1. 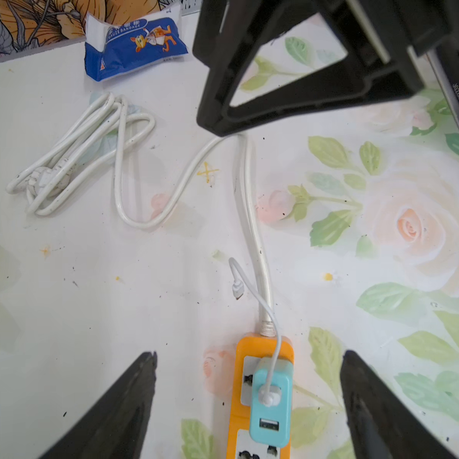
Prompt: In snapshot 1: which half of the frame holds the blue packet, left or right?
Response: left

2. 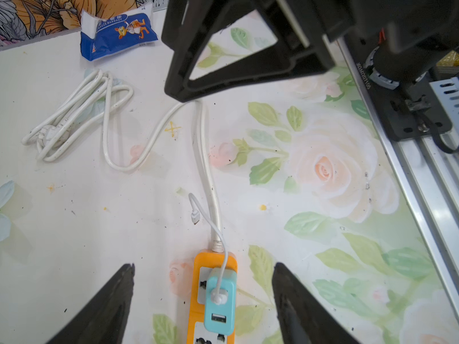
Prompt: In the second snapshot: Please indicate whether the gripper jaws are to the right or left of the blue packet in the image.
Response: right

